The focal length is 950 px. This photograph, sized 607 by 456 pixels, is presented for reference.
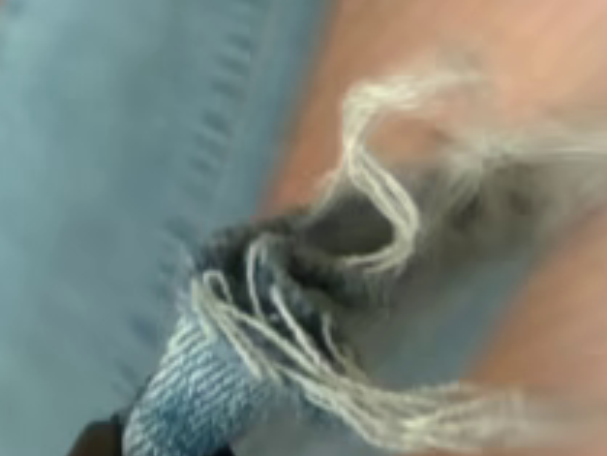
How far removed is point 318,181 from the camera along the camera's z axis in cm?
34.7

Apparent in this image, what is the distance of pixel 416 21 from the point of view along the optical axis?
32.3 cm

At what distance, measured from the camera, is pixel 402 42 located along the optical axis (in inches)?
12.85

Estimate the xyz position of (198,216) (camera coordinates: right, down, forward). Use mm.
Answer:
(-42, -5, 368)

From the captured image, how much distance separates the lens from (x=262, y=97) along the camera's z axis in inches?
13.76

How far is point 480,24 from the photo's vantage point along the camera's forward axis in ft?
1.036

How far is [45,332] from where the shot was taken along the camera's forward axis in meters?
0.408

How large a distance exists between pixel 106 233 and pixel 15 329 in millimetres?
70

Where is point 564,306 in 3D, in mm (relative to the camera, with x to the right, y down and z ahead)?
(81, 24, 321)

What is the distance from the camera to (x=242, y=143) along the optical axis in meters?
0.356

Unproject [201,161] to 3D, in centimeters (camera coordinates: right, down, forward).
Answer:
(-4.0, -2.6, 36.4)

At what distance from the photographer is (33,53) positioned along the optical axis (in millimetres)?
386

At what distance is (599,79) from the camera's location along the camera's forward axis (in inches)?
12.01

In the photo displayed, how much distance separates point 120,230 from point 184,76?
0.070 m

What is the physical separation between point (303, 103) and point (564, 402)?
13.1 centimetres
